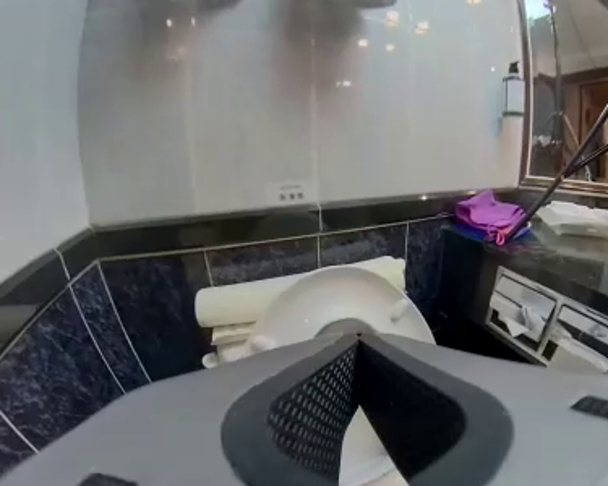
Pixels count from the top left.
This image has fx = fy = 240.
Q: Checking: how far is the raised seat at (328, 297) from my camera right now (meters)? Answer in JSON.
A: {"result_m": 0.363}
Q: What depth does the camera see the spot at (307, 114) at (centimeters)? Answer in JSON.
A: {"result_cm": 43.5}
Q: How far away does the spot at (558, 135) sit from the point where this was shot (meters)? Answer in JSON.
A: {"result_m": 0.591}
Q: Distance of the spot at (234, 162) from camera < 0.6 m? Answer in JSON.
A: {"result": true}
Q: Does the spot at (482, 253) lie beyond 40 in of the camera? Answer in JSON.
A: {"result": false}
